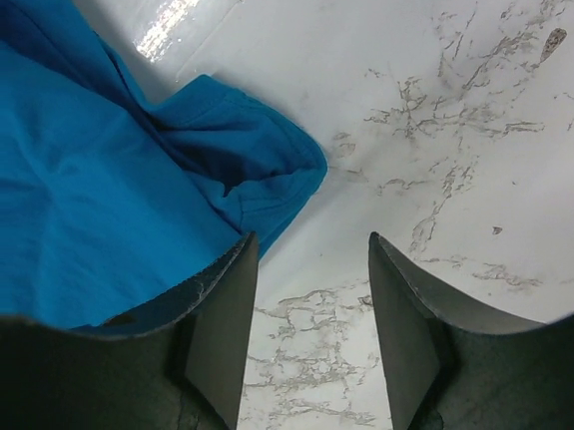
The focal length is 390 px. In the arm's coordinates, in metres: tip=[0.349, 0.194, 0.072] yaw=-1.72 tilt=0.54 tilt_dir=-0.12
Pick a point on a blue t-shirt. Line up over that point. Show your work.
Blue t-shirt: pixel (100, 181)
Spot straight below the gripper: (315, 193)
Error right in the image ≈ -0.089 m
Error up in the image ≈ 0.020 m
Image right, in the arm's axes = (cos(yaw), sin(yaw)) = (cos(-1.72), sin(-1.72)) = (-0.149, -0.989)
Image up, in the arm's axes = (-sin(yaw), cos(yaw)) = (0.989, -0.149)
Move = error right × image right + error up × image up = -0.089 × (-0.149, -0.989) + 0.020 × (0.989, -0.149) = (0.033, 0.085) m
Target = tip + move = (0.349, 0.194) + (0.033, 0.085) = (0.382, 0.279) m
Length of the move = √(0.033² + 0.085²) = 0.091 m
Lined up before moving (within 0.02 m)? 0.091 ≥ 0.02, so no
